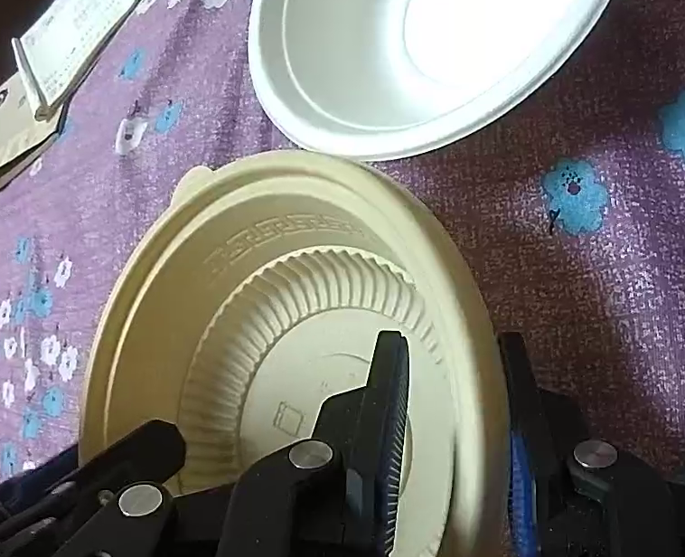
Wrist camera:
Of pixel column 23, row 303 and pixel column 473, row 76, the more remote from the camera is pixel column 23, row 303.
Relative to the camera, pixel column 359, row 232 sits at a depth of 133 mm.
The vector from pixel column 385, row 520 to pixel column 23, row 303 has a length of 315 mm.
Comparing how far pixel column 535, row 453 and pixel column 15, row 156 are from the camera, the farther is pixel column 15, row 156.
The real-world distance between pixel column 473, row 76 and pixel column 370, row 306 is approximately 75 mm.
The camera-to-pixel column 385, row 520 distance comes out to 77 mm.
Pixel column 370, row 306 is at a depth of 148 mm.
